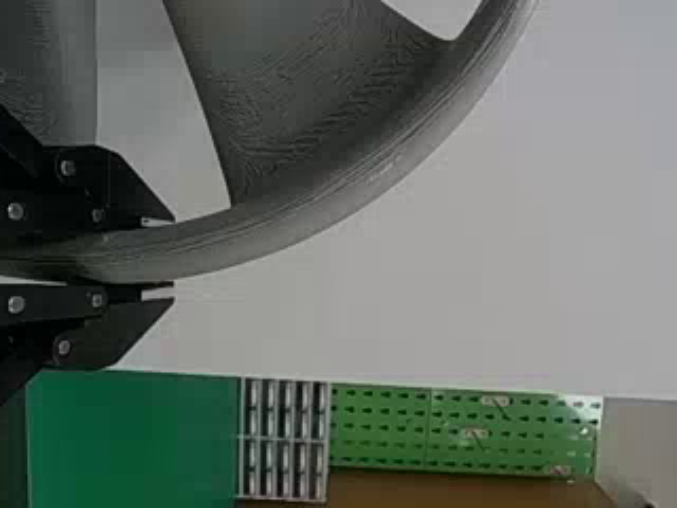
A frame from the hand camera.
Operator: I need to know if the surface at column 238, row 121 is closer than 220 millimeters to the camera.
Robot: yep
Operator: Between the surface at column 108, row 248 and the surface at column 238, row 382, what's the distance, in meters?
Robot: around 1.068 meters
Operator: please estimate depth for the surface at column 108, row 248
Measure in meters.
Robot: around 0.116 meters
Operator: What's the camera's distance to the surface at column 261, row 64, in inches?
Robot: around 5.6 inches
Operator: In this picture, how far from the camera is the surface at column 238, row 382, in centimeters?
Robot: around 111.9 centimeters
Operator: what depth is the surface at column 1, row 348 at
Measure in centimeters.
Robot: around 10.7 centimeters
